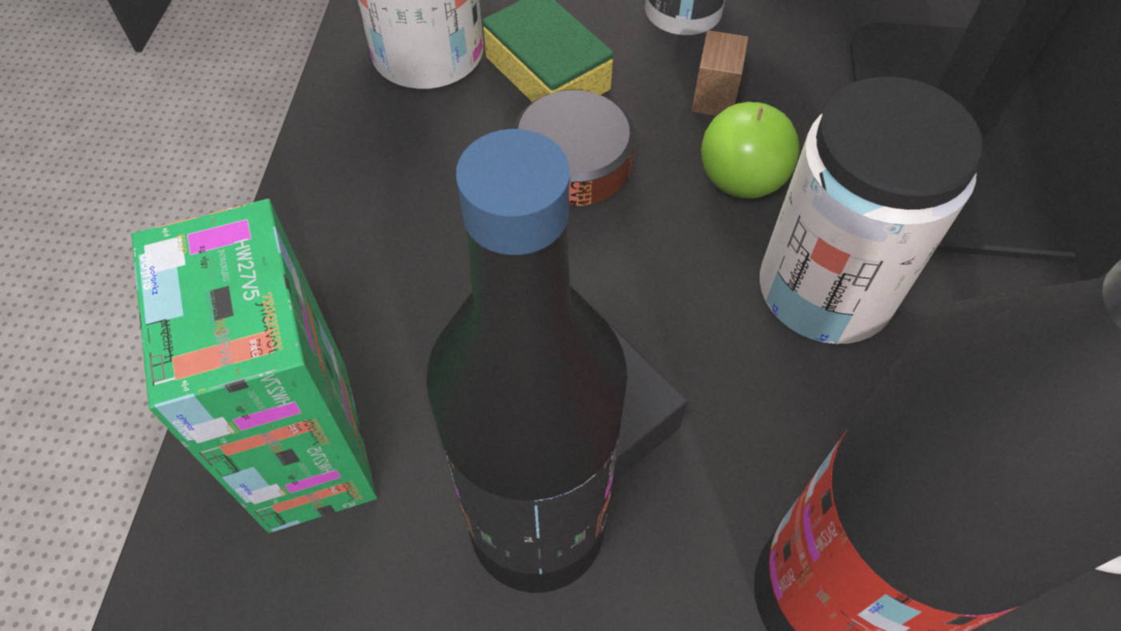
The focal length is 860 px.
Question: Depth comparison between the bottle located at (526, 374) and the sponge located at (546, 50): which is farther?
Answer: sponge

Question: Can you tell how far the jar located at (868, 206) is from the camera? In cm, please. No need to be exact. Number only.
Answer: 43

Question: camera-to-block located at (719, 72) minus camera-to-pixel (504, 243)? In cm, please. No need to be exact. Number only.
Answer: 38

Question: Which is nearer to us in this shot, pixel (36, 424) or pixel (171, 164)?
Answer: pixel (36, 424)

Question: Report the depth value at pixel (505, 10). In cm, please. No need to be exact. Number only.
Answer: 65

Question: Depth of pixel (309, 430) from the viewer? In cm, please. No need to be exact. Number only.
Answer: 40

